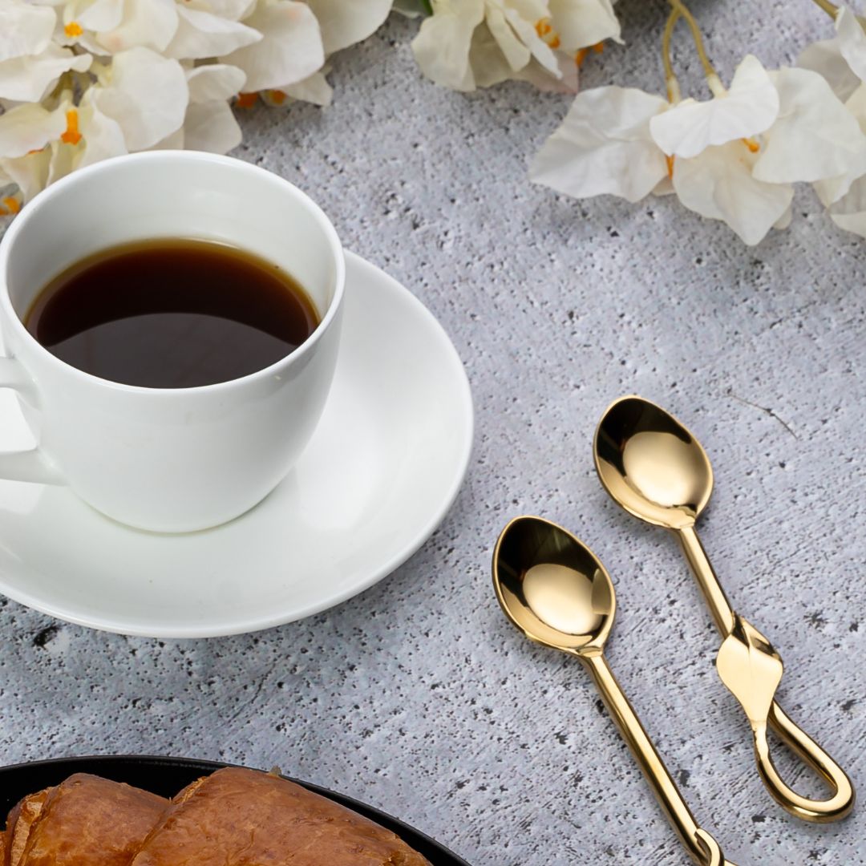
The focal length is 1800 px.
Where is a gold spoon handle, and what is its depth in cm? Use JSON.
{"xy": [765, 701], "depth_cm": 40.9}
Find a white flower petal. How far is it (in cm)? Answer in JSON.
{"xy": [604, 145], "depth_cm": 48.8}
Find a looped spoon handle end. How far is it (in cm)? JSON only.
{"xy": [810, 758], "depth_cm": 40.6}
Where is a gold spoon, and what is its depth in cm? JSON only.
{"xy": [746, 657], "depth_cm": 41.7}
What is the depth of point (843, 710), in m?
0.422
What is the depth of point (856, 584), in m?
0.442
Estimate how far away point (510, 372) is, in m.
0.473
